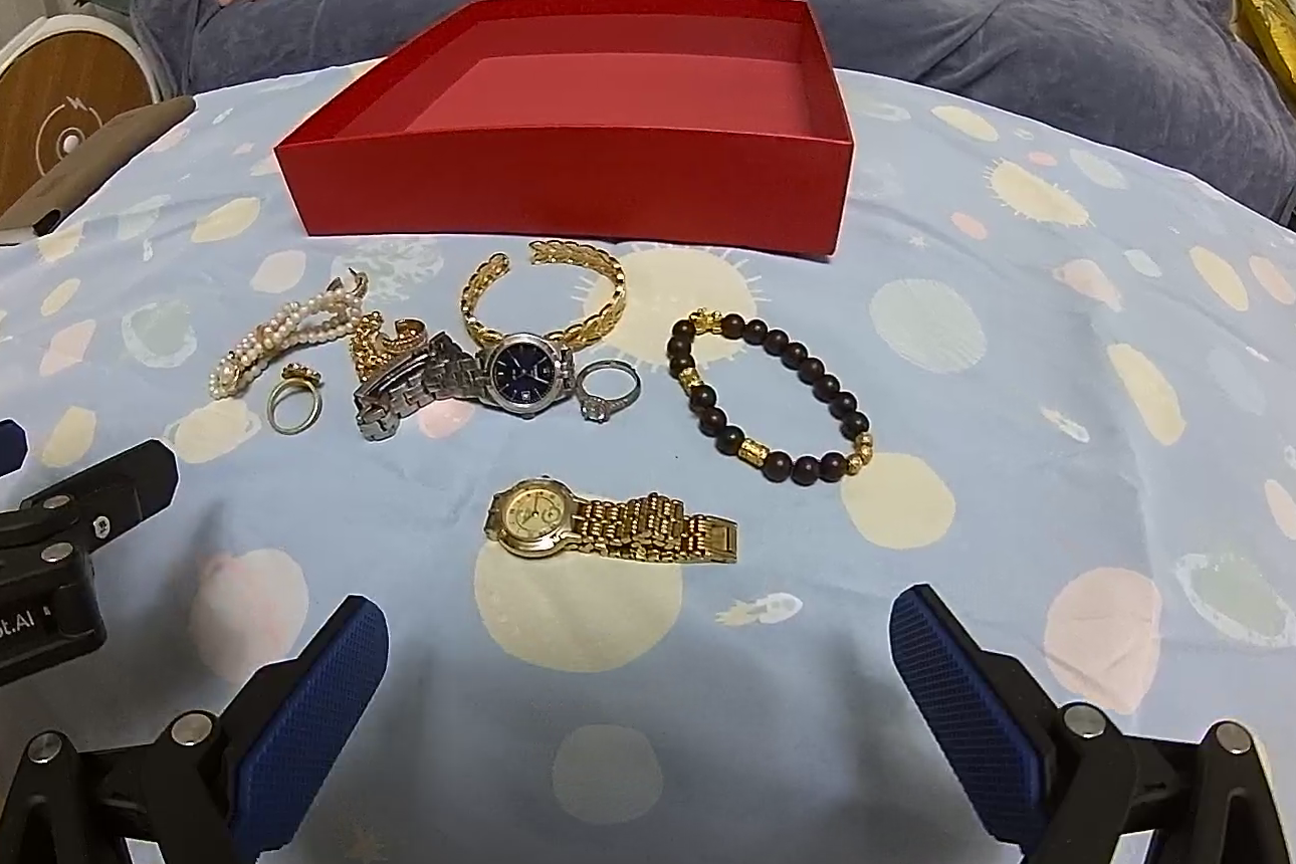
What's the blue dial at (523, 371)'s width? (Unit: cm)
About 1.9 cm, judging by the image.
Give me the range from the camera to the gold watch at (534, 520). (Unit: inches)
It's 6.2 in away.
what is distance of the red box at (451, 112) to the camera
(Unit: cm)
33.7 cm or so.
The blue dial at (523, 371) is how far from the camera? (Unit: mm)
Maybe 183 mm.
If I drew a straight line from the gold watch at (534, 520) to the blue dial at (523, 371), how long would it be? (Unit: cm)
Best guess: 4.8 cm.
